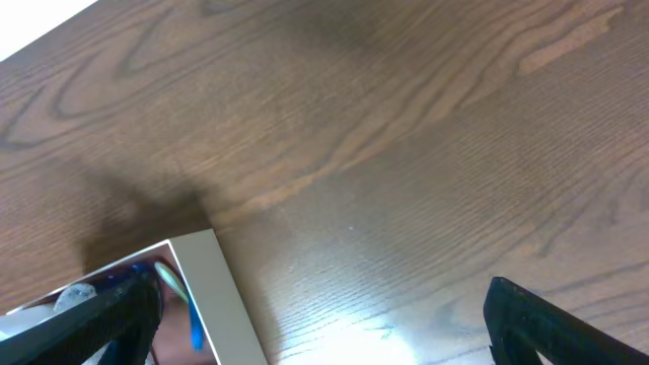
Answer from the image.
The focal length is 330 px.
Input: Along the approach direction, how far is the box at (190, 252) past the fingertips? Tell me briefly.
Output: Close to 7.8 inches.
Input: Looking at the image, does the box sit to the right of the end effector?
Output: No.
